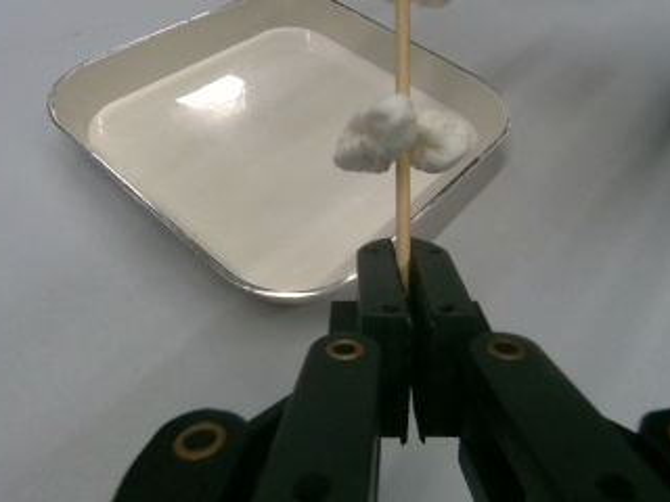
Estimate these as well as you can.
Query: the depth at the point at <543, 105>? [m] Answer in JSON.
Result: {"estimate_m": 0.233}
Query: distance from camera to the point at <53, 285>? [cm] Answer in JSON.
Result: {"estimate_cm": 15.3}
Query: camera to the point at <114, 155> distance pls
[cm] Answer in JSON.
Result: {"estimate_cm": 18.7}
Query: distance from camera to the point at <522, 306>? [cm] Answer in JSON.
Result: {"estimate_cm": 16.1}
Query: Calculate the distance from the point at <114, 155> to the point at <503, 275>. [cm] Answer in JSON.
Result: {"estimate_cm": 16.1}
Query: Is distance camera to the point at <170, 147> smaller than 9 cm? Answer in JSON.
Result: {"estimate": false}
